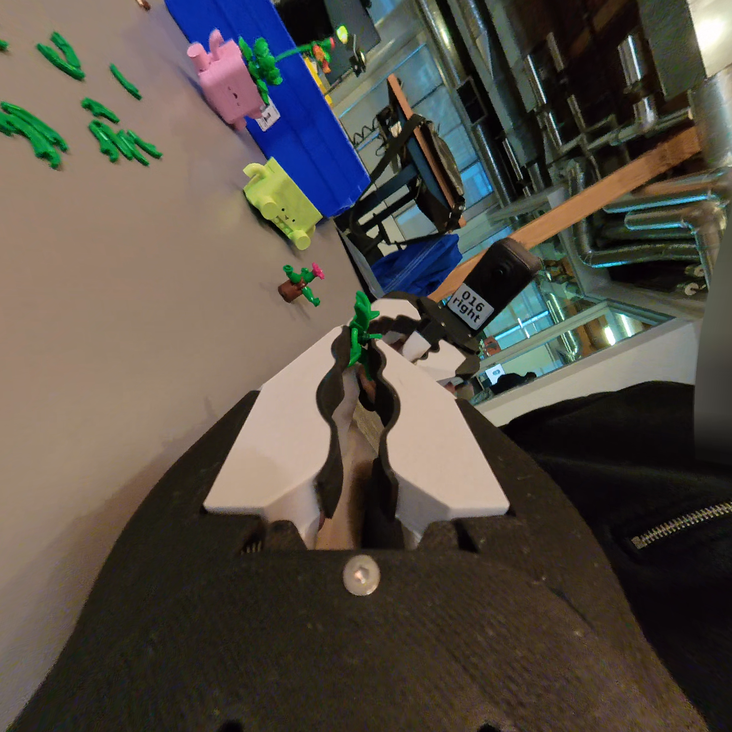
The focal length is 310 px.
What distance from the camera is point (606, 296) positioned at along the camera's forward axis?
358.8cm

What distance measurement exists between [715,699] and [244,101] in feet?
1.761

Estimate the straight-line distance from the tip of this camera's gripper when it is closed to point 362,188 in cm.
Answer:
52.0

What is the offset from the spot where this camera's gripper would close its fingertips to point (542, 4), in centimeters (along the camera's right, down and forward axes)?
(192.1, -391.7, 318.6)

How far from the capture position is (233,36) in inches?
13.95

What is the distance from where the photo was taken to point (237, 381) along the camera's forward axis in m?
0.159

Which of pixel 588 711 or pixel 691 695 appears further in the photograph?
pixel 691 695

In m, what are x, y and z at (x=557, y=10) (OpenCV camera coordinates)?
(2.034, -3.763, 3.254)

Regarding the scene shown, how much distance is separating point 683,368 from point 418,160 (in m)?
2.852

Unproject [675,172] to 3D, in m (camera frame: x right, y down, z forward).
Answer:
(2.540, -1.587, 2.524)

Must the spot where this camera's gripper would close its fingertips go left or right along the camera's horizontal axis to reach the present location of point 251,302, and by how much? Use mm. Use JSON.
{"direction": "left", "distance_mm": 78}

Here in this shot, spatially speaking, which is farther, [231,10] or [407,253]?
[407,253]

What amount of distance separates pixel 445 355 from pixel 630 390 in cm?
24.0

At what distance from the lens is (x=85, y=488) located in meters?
0.086

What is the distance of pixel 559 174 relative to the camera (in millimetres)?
3485

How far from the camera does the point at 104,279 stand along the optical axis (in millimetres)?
121

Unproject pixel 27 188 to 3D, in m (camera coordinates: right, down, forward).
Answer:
(-0.123, -0.064, 0.112)

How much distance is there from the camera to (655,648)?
0.499 ft

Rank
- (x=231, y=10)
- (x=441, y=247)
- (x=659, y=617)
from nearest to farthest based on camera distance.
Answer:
(x=659, y=617)
(x=231, y=10)
(x=441, y=247)

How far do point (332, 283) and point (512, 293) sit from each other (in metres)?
0.228

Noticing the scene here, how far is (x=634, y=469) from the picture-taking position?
249 millimetres

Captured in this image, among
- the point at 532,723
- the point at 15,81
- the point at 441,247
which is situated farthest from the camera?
the point at 441,247

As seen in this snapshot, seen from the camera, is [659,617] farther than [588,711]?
Yes

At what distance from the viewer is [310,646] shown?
0.140 ft

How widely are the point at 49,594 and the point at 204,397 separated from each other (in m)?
0.076

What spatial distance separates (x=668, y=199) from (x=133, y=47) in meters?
3.117

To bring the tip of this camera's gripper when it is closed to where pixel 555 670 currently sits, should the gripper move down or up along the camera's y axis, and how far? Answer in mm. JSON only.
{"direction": "down", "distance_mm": 55}
